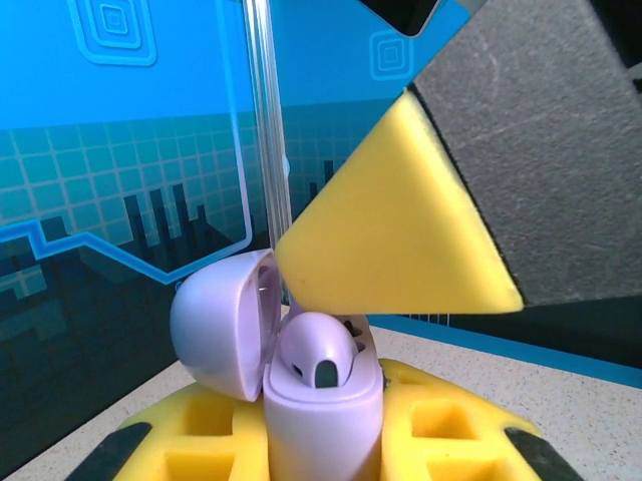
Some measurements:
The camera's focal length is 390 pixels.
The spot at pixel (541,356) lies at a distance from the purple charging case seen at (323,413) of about 69.0 cm.
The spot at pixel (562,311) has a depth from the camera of 61.5 cm.
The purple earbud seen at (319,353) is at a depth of 6.1 cm.
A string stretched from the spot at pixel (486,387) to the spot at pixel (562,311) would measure 18.6 cm.
